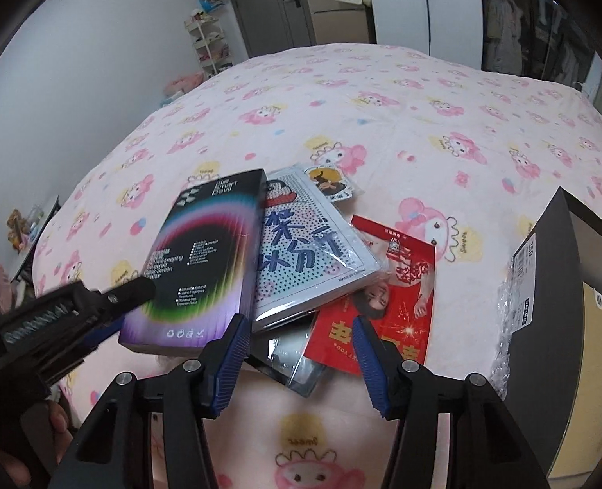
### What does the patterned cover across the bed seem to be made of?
It seems to be made of soft fabric.

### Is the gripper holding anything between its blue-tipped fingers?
No, the fingers are open and don't seem to be holding anything.

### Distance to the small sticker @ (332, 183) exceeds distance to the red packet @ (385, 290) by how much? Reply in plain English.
It's 10.2 centimeters farther away.

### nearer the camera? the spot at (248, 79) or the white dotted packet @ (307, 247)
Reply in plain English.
Looks like the white dotted packet @ (307, 247).

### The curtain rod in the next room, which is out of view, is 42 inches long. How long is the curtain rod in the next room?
The curtain rod is 42 inches long.

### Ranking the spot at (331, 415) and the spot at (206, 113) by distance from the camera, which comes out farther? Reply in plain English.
Probably the spot at (206, 113).

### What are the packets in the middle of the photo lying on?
A pink patterned bedspread

